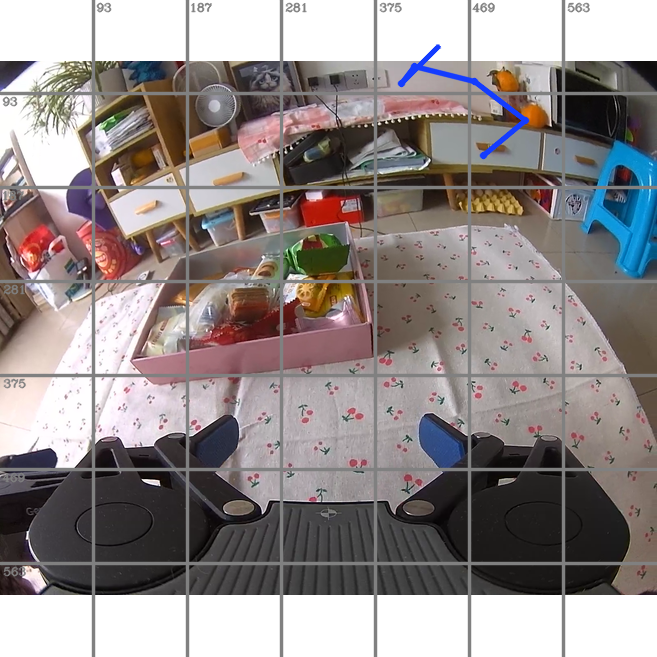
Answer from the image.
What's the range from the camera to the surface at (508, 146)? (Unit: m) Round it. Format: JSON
{"estimate_m": 0.80}
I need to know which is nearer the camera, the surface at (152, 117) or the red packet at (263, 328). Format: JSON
{"estimate": "red packet at (263, 328)"}
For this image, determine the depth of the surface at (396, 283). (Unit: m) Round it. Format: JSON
{"estimate_m": 0.35}
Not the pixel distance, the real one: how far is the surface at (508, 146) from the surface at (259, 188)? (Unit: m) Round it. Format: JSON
{"estimate_m": 0.93}
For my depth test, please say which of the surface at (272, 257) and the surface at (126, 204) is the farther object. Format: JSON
{"estimate": "surface at (126, 204)"}
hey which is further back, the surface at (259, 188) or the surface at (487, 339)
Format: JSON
{"estimate": "surface at (259, 188)"}
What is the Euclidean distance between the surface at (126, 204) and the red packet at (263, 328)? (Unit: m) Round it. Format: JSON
{"estimate_m": 1.18}
